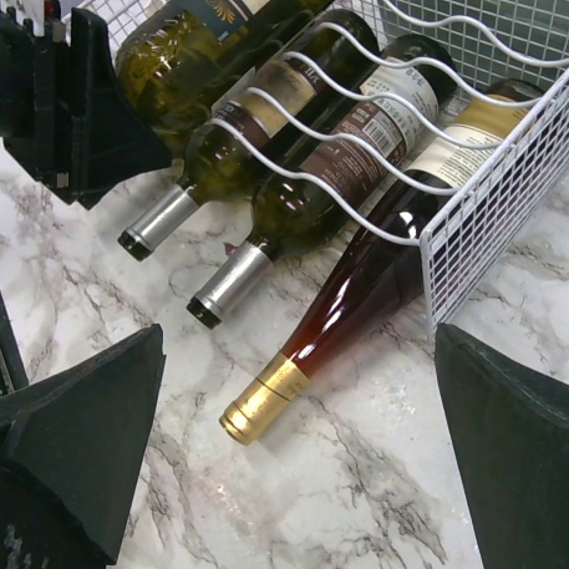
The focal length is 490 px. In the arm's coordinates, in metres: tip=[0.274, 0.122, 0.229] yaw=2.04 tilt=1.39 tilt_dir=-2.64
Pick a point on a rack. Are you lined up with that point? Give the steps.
Rack: at (545, 30)
Going straight down, the gripper lands at: (367, 457)
Error right in the image: about 0.149 m
Error up in the image: about 0.246 m
Image right, in the arm's axes = (cos(yaw), sin(yaw)) = (cos(2.04), sin(2.04)) = (-0.452, 0.892)
Image up, in the arm's axes = (-sin(yaw), cos(yaw)) = (-0.892, -0.452)
Move = error right * image right + error up * image up = 0.149 * (-0.452, 0.892) + 0.246 * (-0.892, -0.452) = (-0.287, 0.022) m
Target = tip + move = (0.274, 0.122) + (-0.287, 0.022) = (-0.013, 0.144) m
Length of the move = sqrt((-0.287)^2 + 0.022^2) = 0.288 m
Lined up (within 0.02 m)? 0.288 >= 0.02, so no
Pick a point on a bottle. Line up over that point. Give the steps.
Bottle: at (222, 171)
Going straight down, the gripper lands at: (367, 457)
Error right in the image: about -0.101 m
Error up in the image: about 0.221 m
Image right, in the arm's axes = (cos(yaw), sin(yaw)) = (cos(2.04), sin(2.04)) = (-0.452, 0.892)
Image up, in the arm's axes = (-sin(yaw), cos(yaw)) = (-0.892, -0.452)
Move = error right * image right + error up * image up = -0.101 * (-0.452, 0.892) + 0.221 * (-0.892, -0.452) = (-0.151, -0.190) m
Target = tip + move = (0.274, 0.122) + (-0.151, -0.190) = (0.123, -0.068) m
Length of the move = sqrt((-0.151)^2 + (-0.190)^2) = 0.243 m
Already lined up (within 0.02 m)? 0.243 >= 0.02, so no
